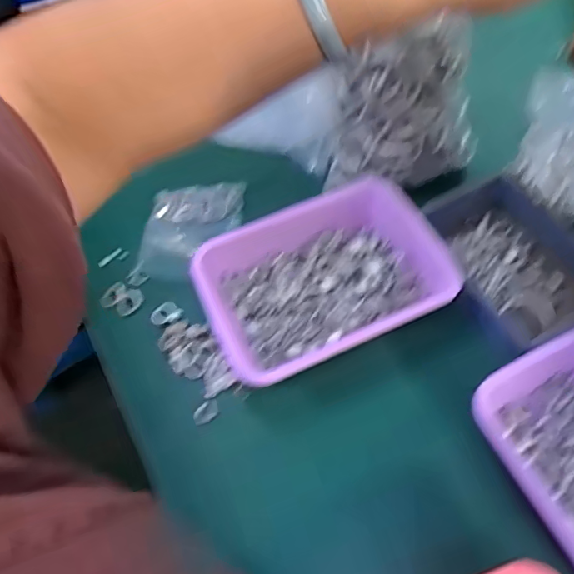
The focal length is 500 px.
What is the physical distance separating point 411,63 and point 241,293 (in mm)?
380

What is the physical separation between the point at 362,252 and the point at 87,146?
0.498m

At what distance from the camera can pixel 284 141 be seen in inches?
38.19

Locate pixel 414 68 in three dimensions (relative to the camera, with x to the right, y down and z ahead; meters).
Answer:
(0.168, -0.287, 0.646)

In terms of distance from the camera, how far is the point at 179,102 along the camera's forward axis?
0.253 meters

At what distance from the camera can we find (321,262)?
69.7 cm

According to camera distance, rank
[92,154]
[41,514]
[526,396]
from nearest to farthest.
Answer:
[41,514] → [92,154] → [526,396]

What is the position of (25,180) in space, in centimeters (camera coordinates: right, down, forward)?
(-10.1, -4.2, 20.2)

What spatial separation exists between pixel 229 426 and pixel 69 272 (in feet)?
1.403

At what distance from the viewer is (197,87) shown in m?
0.250

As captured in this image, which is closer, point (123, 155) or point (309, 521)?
point (123, 155)

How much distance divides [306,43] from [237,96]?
1.74 inches

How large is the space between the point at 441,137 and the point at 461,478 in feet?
1.495

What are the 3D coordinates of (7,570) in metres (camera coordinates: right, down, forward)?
(-0.104, 0.106, 0.197)

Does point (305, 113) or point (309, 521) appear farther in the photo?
point (305, 113)

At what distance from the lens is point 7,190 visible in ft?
0.666

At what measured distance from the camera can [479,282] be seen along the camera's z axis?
67.5 cm

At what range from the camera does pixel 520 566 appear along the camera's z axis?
44.9cm

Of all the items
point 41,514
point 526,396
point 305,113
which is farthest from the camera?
point 305,113

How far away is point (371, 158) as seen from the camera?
0.735 metres

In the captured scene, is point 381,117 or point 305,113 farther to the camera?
point 305,113

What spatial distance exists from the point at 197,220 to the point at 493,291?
0.447 metres

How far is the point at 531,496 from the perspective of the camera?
0.534 meters
